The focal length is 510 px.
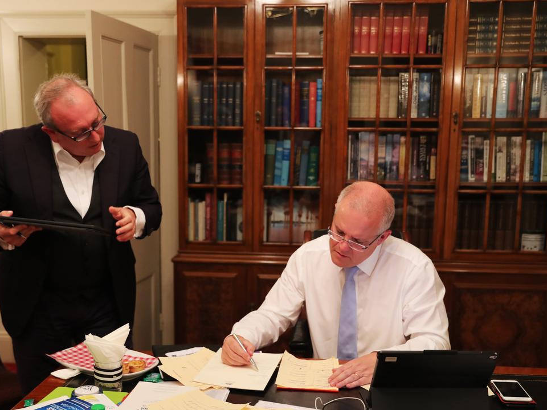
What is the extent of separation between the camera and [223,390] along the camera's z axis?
52.1 inches

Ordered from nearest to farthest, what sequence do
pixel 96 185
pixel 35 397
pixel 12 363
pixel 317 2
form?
pixel 35 397 < pixel 96 185 < pixel 317 2 < pixel 12 363

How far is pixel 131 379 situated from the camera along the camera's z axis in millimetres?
1368

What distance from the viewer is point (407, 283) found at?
175cm

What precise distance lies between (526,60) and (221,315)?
2194 millimetres

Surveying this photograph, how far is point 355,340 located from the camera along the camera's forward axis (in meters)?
1.79

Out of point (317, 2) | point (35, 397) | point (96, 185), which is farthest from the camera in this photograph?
point (317, 2)

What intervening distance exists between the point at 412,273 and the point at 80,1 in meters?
2.61

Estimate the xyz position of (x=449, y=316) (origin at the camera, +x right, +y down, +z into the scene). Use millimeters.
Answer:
(969, 617, 2833)

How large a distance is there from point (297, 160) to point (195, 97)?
0.69 metres

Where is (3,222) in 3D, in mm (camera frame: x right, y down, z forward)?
(-848, 55, 1549)

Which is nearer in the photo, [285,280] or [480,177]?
[285,280]

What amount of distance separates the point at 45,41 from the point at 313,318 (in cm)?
274

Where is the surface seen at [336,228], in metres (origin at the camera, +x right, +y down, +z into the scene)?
(0.20, 0.08, 1.64)

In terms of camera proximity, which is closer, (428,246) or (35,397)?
(35,397)

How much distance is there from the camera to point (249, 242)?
2.92m

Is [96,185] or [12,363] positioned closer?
[96,185]

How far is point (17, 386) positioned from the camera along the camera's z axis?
78.4 inches

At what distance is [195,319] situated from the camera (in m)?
2.92

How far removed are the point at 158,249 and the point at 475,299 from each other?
1.94 metres

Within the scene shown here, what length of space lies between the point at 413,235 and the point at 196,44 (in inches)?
65.0

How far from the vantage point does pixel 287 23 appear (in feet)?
9.25

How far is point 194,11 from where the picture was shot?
9.28ft
